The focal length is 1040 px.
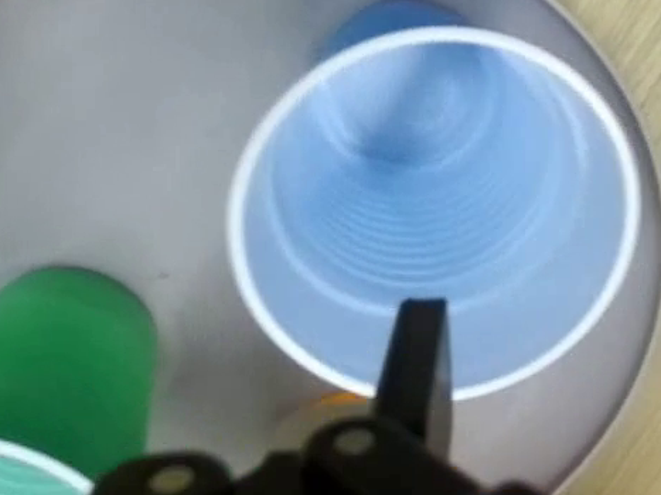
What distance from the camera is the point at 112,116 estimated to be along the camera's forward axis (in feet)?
1.151

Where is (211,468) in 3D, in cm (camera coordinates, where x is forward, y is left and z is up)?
(11.5, 1.2, -2.3)

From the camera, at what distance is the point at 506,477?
41.0 centimetres

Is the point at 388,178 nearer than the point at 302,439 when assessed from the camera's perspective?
Yes

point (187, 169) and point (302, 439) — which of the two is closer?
point (187, 169)

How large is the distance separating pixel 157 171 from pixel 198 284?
0.142ft

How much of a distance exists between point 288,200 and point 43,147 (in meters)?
0.119

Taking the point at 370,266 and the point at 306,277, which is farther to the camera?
the point at 370,266

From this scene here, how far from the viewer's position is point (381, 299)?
291 millimetres

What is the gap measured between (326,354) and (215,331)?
5.52 inches

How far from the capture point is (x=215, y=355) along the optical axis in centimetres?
38.8

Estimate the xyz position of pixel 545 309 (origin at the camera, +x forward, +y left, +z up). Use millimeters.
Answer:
(266, -56, -16)

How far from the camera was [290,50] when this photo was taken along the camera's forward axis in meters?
0.342

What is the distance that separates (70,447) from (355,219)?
10.0 cm

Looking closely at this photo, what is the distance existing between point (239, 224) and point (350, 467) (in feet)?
0.409

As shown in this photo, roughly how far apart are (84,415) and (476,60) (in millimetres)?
160

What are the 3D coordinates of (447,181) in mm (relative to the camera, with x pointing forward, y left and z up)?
(341, -39, 22)

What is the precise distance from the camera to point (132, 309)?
0.369 m

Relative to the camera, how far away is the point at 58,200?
0.362m

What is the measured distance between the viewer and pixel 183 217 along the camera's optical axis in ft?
1.199

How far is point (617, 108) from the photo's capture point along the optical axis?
0.350m

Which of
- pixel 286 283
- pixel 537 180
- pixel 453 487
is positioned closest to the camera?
pixel 453 487

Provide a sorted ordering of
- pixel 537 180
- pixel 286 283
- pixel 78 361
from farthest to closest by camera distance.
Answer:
pixel 78 361 > pixel 537 180 > pixel 286 283
